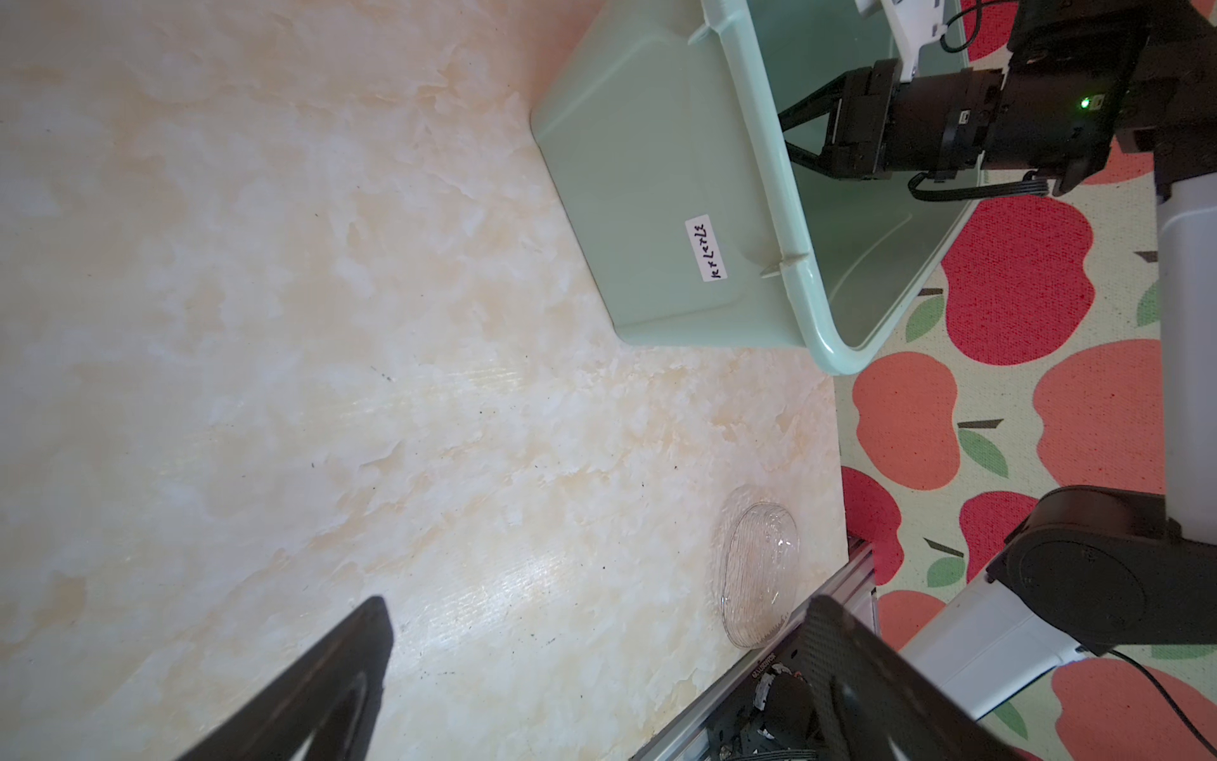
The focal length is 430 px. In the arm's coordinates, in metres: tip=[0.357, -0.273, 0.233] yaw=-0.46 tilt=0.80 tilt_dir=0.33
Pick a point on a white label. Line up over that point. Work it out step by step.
White label: at (705, 248)
Going straight down, the gripper lands at: (392, 479)
Error right in the picture ≈ 0.146 m
Error up in the picture ≈ 0.131 m
Picture right, in the arm's axes = (cos(yaw), sin(yaw)) = (cos(-0.46), sin(-0.46)) = (0.896, -0.444)
Picture up, in the arm's axes = (-sin(yaw), cos(yaw)) = (0.444, 0.896)
Move = error right × picture right + error up × picture up = 0.146 × (0.896, -0.444) + 0.131 × (0.444, 0.896) = (0.189, 0.053) m
Goal = tip + move = (0.357, -0.273) + (0.189, 0.053) = (0.546, -0.220) m
Length of the move = √(0.189² + 0.053²) = 0.196 m
Already lined up (within 0.02 m)? 0.196 ≥ 0.02, so no
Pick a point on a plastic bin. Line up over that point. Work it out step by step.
Plastic bin: at (658, 197)
Going straight down, the gripper lands at: (392, 479)
Error right in the picture ≈ 0.127 m
Error up in the picture ≈ 0.165 m
Picture right, in the arm's axes = (cos(yaw), sin(yaw)) = (cos(-0.46), sin(-0.46)) = (0.896, -0.444)
Picture up, in the arm's axes = (-sin(yaw), cos(yaw)) = (0.444, 0.896)
Move = error right × picture right + error up × picture up = 0.127 × (0.896, -0.444) + 0.165 × (0.444, 0.896) = (0.187, 0.091) m
Goal = tip + move = (0.357, -0.273) + (0.187, 0.091) = (0.544, -0.182) m
Length of the move = √(0.187² + 0.091²) = 0.208 m
Already lined up (within 0.02 m)? 0.208 ≥ 0.02, so no
